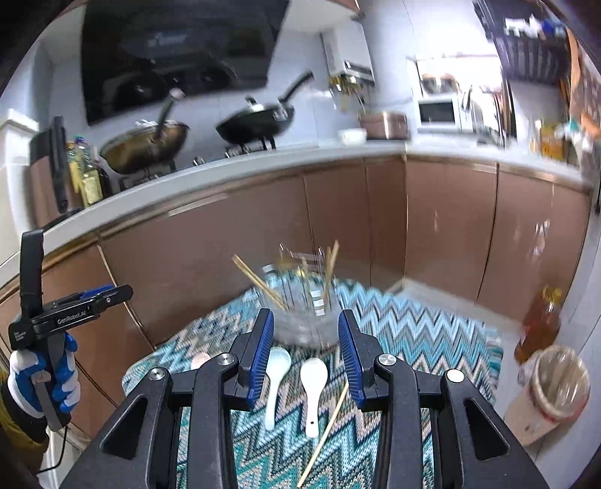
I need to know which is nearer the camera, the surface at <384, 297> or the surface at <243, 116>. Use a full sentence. Weighing the surface at <384, 297> against the surface at <243, 116> for camera distance, the nearer is the surface at <384, 297>.
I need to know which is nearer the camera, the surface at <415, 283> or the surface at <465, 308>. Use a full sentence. Weighing the surface at <415, 283> against the surface at <465, 308> for camera distance, the nearer is the surface at <465, 308>.
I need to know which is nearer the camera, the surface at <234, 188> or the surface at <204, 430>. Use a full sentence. Weighing the surface at <234, 188> against the surface at <204, 430> for camera distance, the nearer is the surface at <204, 430>.
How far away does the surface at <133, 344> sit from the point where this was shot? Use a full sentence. In camera coordinates, the surface at <133, 344> has a depth of 44.2 cm.
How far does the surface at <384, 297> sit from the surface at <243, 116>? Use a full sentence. The distance separating the surface at <243, 116> and the surface at <384, 297> is roughly 70.6 cm.
